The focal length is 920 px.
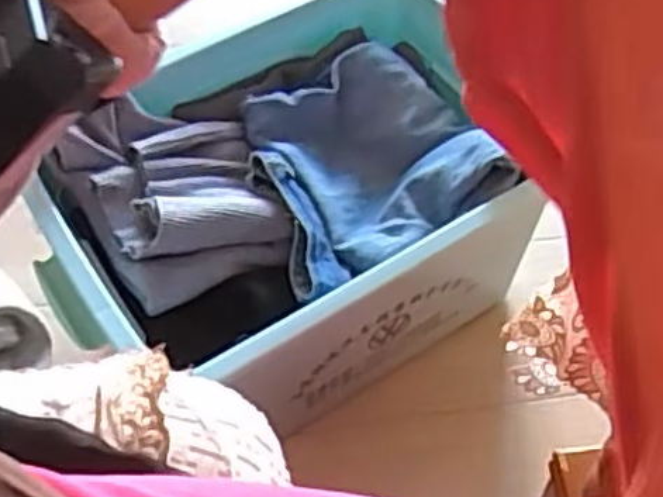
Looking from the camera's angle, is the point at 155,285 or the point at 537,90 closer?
the point at 537,90

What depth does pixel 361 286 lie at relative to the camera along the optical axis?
74.1 centimetres

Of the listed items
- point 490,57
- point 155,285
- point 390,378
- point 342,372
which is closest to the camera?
point 490,57

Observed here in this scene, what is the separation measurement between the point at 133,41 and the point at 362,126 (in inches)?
24.43

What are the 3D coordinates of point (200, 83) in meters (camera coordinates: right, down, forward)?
(-0.130, -0.164, 0.922)

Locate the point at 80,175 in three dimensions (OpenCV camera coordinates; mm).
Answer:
(-218, -64, 817)

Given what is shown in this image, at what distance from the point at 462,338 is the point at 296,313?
315mm

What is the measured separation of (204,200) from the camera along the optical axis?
0.813 meters

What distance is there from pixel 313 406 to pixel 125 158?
0.997 feet

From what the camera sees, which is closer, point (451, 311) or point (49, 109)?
point (49, 109)

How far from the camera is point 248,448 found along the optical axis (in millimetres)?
594

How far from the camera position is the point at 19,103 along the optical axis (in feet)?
0.831

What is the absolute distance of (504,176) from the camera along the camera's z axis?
2.590 feet

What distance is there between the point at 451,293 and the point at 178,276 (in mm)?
273

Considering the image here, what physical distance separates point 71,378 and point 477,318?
51.1 cm

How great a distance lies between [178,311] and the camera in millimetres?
795

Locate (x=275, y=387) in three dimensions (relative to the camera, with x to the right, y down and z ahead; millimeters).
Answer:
(-50, 125, 830)

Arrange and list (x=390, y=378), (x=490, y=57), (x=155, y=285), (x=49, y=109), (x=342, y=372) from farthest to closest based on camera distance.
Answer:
(x=390, y=378), (x=342, y=372), (x=155, y=285), (x=490, y=57), (x=49, y=109)

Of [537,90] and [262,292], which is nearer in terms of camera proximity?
[537,90]

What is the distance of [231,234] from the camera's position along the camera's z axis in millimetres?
802

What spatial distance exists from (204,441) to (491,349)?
47.5 cm

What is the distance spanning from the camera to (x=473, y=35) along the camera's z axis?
315mm

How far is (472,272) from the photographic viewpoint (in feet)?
2.908
